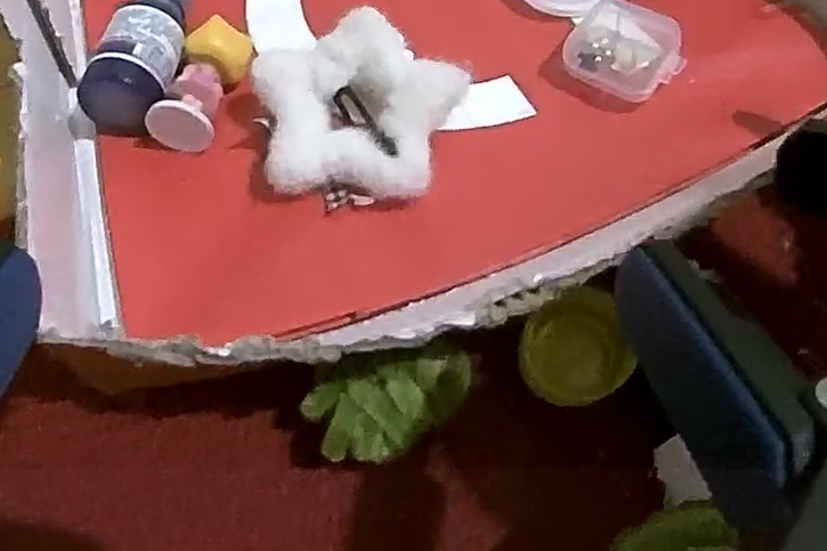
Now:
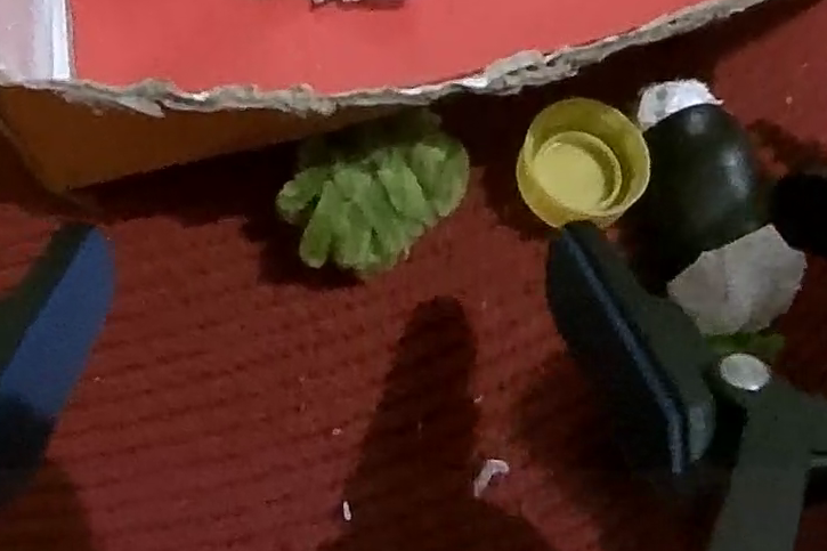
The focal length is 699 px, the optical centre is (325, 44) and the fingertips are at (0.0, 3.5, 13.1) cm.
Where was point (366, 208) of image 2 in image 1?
[377, 415]
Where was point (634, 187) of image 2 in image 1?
[625, 367]
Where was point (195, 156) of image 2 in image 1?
[228, 373]
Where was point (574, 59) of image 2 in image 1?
[556, 286]
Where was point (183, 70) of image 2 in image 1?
[209, 310]
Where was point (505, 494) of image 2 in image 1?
out of view
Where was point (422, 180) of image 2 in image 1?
[425, 390]
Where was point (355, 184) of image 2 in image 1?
[366, 396]
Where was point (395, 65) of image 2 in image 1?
[404, 273]
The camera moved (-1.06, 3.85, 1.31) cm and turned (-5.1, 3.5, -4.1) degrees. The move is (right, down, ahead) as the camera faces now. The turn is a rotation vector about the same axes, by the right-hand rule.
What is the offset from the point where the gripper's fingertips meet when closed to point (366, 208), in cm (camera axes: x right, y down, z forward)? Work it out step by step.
In image 1: (377, 415)
Lens distortion: too large to triangulate
Depth ≈ 13.1 cm
Right of the camera = (x − centre x) × depth / focal length = (366 − 325) × 13.1 / 699 = 0.8 cm
Down from the camera = (y − centre y) × depth / focal length = (208 − 44) × 13.1 / 699 = 3.1 cm
Offset = (right, down, depth) − fingertips = (0.8, 3.1, 13.1) − (0.0, 3.5, 13.1) = (0.8, -0.4, 0.0) cm
Between the fingers? yes
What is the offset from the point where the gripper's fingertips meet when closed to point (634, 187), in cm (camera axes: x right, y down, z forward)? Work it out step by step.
In image 1: (625, 367)
Lens distortion: too large to triangulate
Depth ≈ 14.6 cm
Right of the camera ≈ 7.1 cm
Down from the camera ≈ 3.3 cm
Offset = (right, down, depth) − fingertips = (7.1, 3.3, 14.6) − (0.0, 3.5, 13.1) = (7.1, -0.2, 1.5) cm
Between the fingers? no
